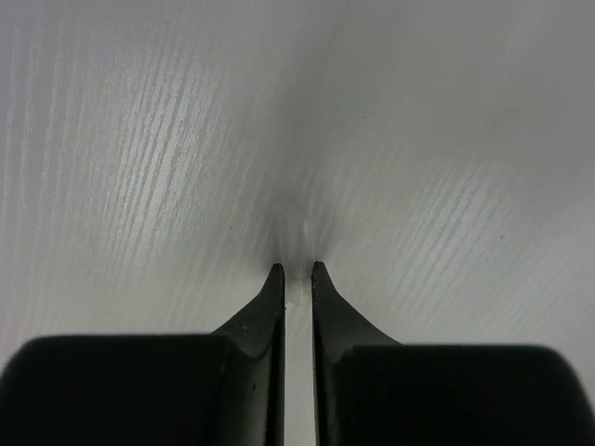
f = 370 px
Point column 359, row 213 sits 14 cm from the camera.
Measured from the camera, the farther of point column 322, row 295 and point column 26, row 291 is point column 26, row 291.
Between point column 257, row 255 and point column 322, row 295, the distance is 5 cm.
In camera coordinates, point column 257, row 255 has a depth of 15 cm.
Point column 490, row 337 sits 18 cm from the camera.
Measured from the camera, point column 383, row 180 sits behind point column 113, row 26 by 3 cm.
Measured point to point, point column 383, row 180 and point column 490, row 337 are 11 cm apart.
